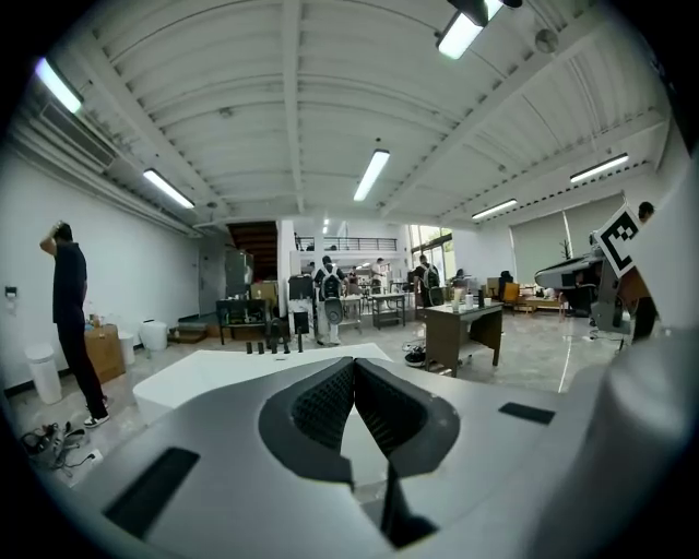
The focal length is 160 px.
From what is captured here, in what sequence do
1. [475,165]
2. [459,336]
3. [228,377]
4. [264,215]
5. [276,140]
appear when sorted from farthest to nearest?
[264,215] → [475,165] → [276,140] → [459,336] → [228,377]

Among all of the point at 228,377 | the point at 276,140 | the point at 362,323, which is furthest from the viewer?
the point at 362,323

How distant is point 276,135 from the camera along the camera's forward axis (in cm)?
152.2

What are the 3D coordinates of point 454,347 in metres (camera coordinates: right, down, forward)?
(0.915, 0.632, 1.298)

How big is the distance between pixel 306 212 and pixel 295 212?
0.789 feet

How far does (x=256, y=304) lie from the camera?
2.858 m

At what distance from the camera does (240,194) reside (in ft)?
7.702

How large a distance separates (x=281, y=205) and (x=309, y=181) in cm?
106.7

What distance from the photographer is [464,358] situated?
1.792 metres

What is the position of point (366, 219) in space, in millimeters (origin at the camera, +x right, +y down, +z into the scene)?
(313, -1400, 3864)

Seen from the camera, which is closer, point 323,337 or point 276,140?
point 276,140

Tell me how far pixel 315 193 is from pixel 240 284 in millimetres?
2558

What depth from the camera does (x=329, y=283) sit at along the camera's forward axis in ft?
8.978

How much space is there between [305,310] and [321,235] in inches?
65.47

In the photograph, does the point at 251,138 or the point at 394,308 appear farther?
the point at 394,308

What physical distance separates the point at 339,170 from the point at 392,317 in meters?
3.304

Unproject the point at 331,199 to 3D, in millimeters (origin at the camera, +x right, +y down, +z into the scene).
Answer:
(-467, -1680, 3322)

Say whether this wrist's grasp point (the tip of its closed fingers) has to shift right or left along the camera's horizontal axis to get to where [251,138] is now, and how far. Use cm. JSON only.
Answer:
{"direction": "left", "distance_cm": 123.8}

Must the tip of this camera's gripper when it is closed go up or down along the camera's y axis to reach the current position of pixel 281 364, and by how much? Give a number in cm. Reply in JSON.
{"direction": "down", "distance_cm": 52.1}

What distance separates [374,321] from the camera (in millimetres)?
3913

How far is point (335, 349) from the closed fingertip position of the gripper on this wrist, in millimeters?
1206

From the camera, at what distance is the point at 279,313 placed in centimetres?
355.8

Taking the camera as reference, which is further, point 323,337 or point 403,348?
point 323,337

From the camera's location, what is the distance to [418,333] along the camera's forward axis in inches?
121.05

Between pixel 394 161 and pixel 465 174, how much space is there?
1370 millimetres

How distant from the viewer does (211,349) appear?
7.462 feet

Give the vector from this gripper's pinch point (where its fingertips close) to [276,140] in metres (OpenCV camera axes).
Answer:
(-0.953, -1.758, 1.482)
